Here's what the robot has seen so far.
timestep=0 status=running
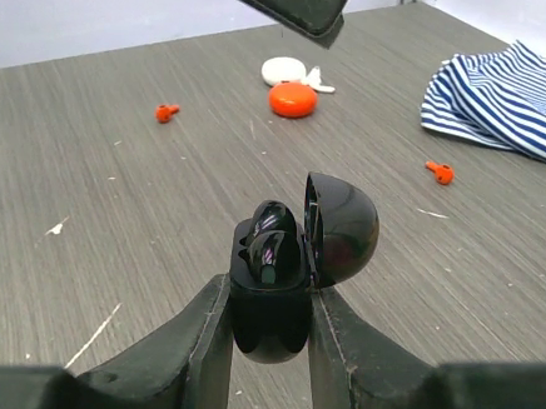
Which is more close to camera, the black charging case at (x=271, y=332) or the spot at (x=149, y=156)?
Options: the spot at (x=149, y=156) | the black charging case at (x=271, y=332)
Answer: the black charging case at (x=271, y=332)
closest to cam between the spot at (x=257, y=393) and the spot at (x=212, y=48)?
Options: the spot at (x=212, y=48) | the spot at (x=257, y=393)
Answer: the spot at (x=257, y=393)
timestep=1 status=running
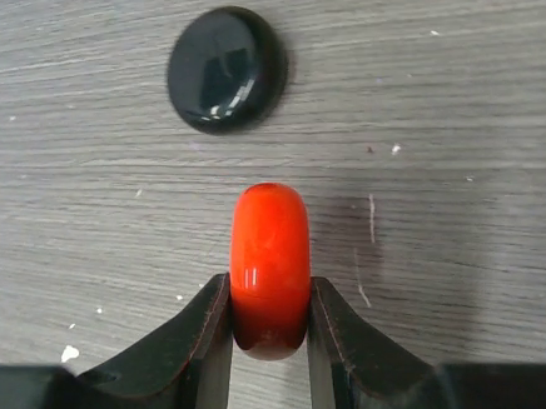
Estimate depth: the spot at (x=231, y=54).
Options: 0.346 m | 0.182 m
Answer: 0.182 m
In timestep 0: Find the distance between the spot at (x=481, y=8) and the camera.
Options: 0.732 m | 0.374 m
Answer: 0.732 m
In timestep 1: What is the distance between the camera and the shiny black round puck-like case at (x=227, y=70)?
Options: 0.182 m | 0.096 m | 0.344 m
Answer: 0.182 m
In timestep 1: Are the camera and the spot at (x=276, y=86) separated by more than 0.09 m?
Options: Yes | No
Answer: Yes
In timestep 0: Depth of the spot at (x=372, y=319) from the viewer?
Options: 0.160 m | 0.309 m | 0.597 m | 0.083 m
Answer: 0.309 m
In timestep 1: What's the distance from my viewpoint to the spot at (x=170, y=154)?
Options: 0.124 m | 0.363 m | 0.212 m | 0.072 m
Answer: 0.212 m
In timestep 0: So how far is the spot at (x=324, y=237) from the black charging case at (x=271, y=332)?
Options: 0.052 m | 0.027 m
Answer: 0.027 m
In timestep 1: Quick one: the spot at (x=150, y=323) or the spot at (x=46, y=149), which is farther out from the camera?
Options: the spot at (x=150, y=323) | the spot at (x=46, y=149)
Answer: the spot at (x=46, y=149)
